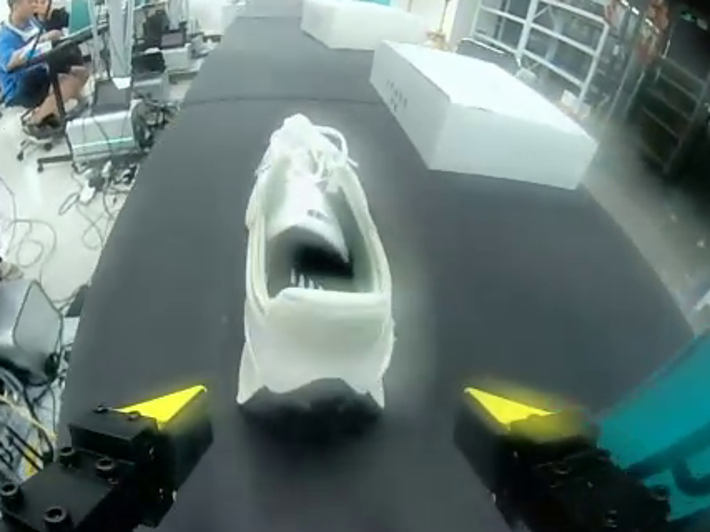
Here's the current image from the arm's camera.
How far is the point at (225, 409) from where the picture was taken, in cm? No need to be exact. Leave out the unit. 20
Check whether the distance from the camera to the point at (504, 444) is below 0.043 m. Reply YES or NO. NO
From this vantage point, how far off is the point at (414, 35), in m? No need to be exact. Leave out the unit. 0.94
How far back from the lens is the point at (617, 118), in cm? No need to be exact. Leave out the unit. 248
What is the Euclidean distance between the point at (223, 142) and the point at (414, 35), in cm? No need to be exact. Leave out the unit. 86
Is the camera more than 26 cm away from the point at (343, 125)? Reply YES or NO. YES
